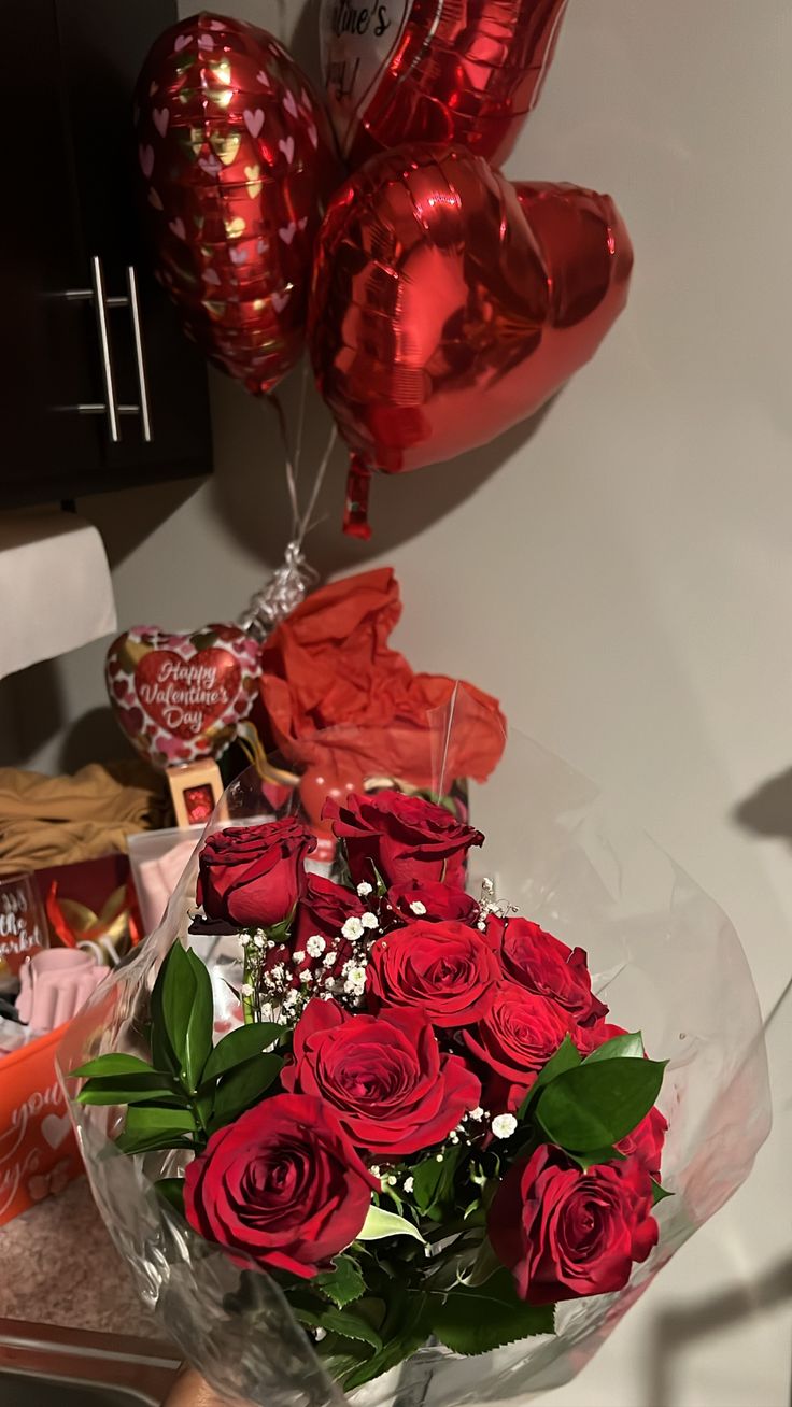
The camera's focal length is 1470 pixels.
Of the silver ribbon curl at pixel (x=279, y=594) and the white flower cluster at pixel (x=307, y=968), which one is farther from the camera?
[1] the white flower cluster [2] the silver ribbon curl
[2]
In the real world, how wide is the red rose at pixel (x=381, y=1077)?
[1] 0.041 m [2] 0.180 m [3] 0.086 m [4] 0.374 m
[3]
